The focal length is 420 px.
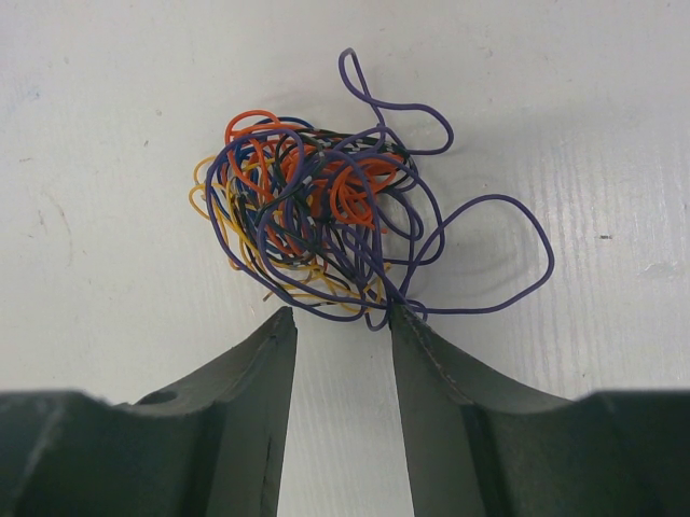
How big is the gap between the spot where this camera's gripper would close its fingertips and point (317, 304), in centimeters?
4.3

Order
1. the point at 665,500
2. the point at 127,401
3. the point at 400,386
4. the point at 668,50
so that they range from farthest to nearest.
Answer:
the point at 127,401, the point at 668,50, the point at 400,386, the point at 665,500

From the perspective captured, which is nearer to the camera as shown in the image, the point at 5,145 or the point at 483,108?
the point at 483,108

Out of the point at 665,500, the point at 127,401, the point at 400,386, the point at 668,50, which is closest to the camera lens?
the point at 665,500

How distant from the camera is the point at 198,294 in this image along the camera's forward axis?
213 mm

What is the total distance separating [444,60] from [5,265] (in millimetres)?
271

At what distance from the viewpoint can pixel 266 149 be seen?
0.530 feet

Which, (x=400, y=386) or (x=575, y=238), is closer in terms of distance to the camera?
(x=400, y=386)

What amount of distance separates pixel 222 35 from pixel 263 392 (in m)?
0.18

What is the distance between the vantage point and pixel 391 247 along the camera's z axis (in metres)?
0.18

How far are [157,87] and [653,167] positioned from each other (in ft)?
0.72

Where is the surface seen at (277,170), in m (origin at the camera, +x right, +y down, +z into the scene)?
(-0.025, -0.035, 0.156)

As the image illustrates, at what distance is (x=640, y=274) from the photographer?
0.15m

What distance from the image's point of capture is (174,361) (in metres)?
0.22

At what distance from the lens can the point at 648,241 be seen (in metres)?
0.15

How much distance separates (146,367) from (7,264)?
113 mm

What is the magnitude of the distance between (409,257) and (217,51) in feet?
0.43

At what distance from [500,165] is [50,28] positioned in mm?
244

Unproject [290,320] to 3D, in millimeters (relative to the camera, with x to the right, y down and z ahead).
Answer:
(-17, 18, 132)

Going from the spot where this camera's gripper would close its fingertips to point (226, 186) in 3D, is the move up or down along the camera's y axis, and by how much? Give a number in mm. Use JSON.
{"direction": "up", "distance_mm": 49}

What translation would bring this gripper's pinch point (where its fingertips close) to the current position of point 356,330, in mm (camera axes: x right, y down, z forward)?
(6, 12, 40)

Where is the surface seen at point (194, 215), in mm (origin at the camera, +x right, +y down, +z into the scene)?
(-75, -24, 209)

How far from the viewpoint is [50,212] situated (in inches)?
9.32

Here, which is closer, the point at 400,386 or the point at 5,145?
the point at 400,386

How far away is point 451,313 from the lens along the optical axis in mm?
176

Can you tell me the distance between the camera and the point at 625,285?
0.16m

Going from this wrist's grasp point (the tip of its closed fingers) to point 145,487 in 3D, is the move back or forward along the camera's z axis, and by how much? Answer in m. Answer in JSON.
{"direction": "back", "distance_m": 0.104}
